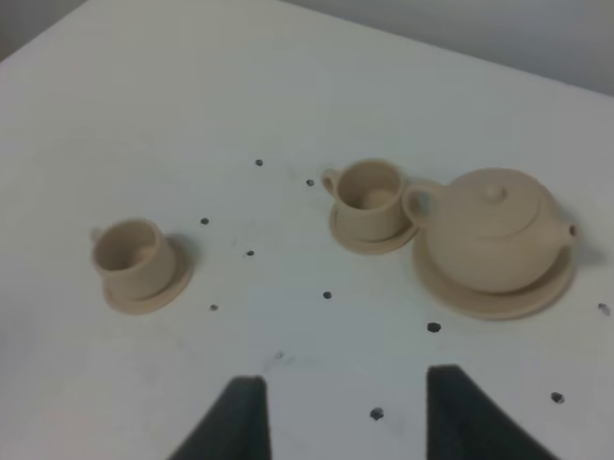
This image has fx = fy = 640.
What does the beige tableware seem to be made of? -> Clay or unglazed ceramic
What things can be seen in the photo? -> There is a beige teapot, two cups, saucers under them, small dark spots on a white surface, and two dark gripper fingers.
Which is closer to the camera if you compare the spot at pixel (x=193, y=31) and the wide saucer @ (x=486, y=303)? -> wide saucer @ (x=486, y=303)
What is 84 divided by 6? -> 84 divided by 6 is 14.
Looking at this photo, what's the depth of the brown teapot @ (x=496, y=242) (cm)? -> 39.8
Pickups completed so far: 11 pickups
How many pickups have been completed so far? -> 11 pickups have been completed so far.
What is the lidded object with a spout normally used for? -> It is normally used for brewing and pouring tea.
What's the distance from my viewpoint to the spot at pixel (x=399, y=444) (cm)? -> 39.5
